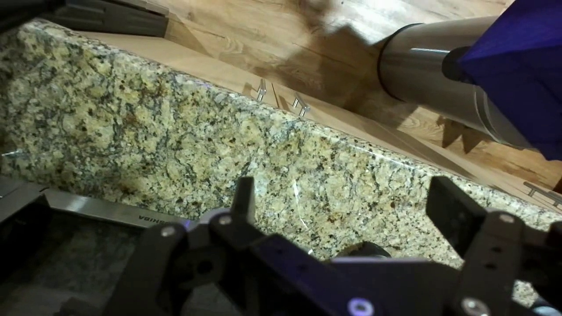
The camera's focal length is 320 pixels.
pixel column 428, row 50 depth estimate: 0.862 m.
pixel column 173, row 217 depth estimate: 0.464 m.
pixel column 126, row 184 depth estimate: 0.453 m.
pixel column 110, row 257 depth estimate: 0.364 m.
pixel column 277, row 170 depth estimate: 0.461 m.
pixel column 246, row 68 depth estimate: 1.105 m.
